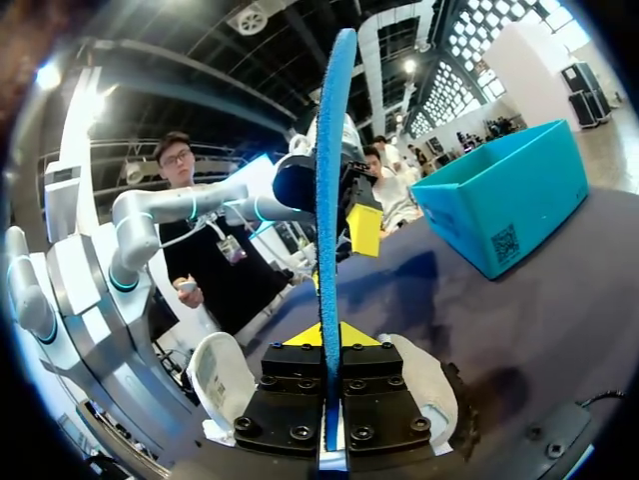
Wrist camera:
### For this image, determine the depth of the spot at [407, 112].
681.7 cm, roughly.

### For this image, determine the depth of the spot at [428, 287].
33.0 cm, roughly.

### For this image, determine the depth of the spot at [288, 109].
589.8 cm, roughly.

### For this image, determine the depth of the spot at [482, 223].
21.1 cm, roughly.

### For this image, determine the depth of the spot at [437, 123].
625.6 cm, roughly.

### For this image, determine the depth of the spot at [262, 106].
503.9 cm, roughly.

